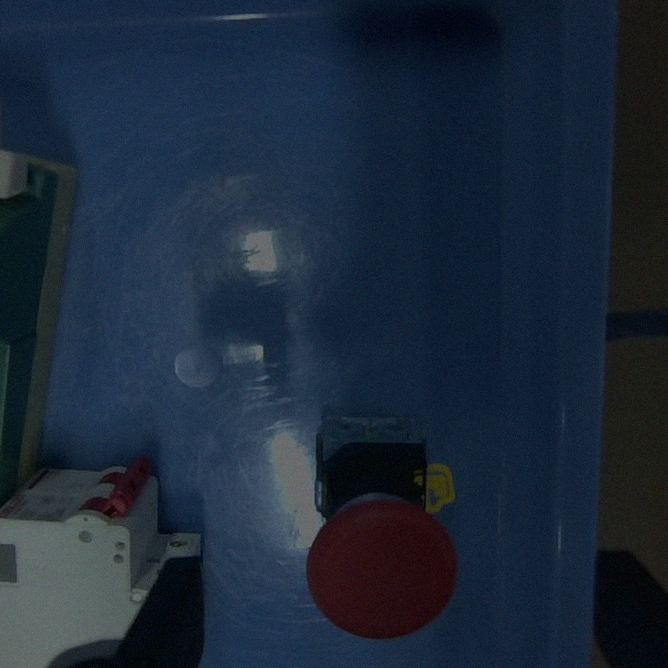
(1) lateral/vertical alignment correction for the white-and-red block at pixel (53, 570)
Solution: Left 9.8 centimetres, down 1.5 centimetres.
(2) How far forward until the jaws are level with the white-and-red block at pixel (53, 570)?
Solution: 2.9 centimetres.
